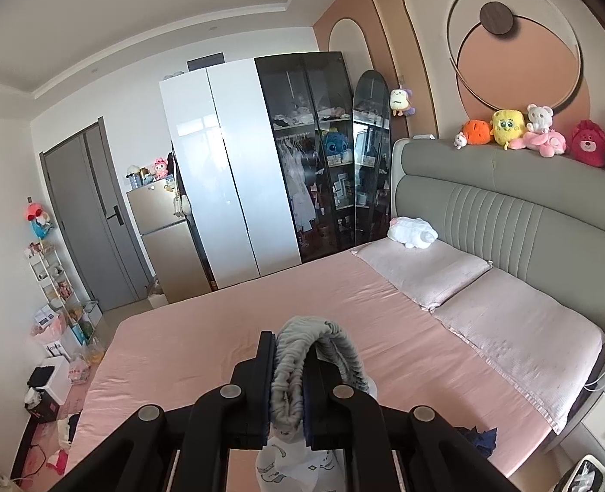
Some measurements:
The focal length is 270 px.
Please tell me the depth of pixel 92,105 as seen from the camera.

The depth is 1.69 m.

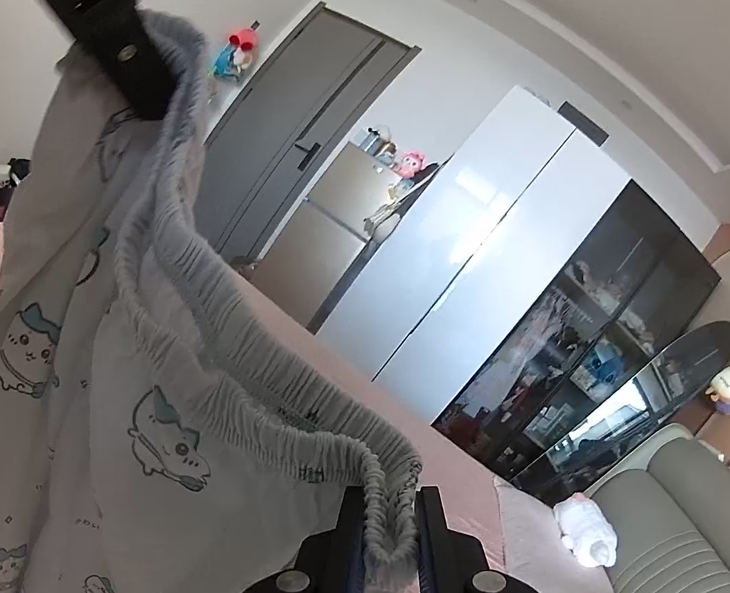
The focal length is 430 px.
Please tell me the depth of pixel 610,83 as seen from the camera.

The depth is 2.06 m.

